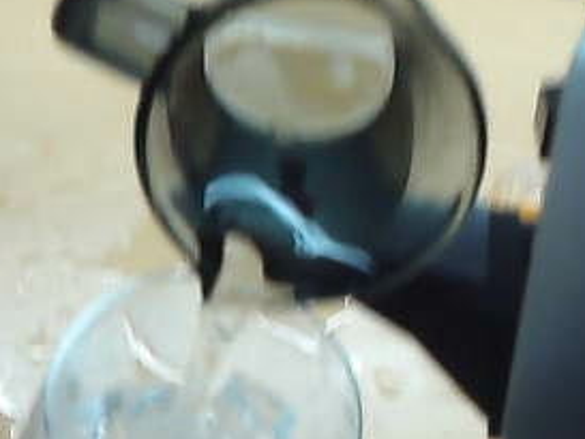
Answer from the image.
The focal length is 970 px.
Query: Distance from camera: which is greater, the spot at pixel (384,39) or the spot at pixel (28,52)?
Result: the spot at pixel (28,52)
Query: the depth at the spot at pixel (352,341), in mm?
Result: 449 mm
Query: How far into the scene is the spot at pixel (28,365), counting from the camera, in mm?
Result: 408 mm
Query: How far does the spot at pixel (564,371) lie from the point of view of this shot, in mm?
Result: 97 mm
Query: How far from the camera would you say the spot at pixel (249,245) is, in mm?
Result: 187 mm
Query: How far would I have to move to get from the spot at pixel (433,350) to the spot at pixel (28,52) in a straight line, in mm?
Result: 388 mm
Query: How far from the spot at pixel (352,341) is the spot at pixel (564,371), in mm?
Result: 354 mm
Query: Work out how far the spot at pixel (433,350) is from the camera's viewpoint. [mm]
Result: 187 mm
